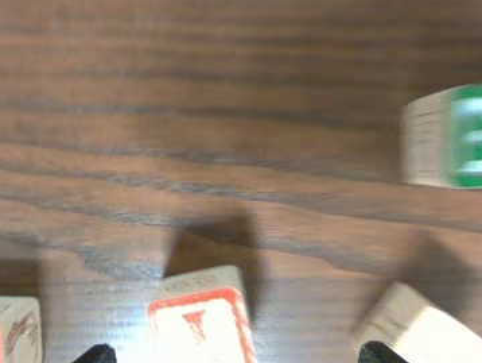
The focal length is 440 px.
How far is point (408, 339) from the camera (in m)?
0.138
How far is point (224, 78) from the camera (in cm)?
15.7
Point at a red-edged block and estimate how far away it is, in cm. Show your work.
Position in the image: (198, 312)
Opposite edges: (155, 337), (248, 319)
Size in pixels = sqrt((248 - 155)**2 + (337 - 319)**2) = 95 px
Real size ~ 3.0 cm
Distance = focal length * real size / size in pixels = 440 * 3.0 / 95 = 13.9 cm
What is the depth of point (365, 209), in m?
0.163
